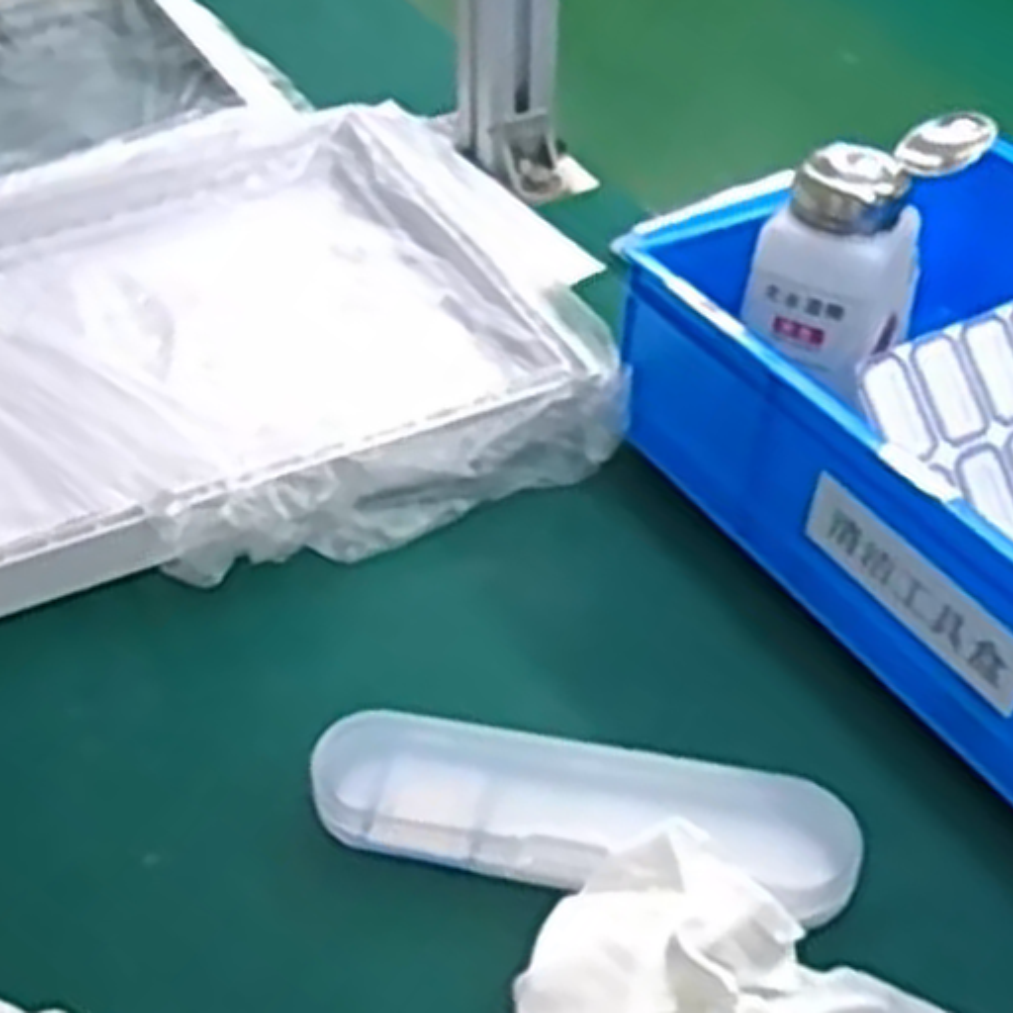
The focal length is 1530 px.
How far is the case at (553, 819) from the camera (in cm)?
50.9
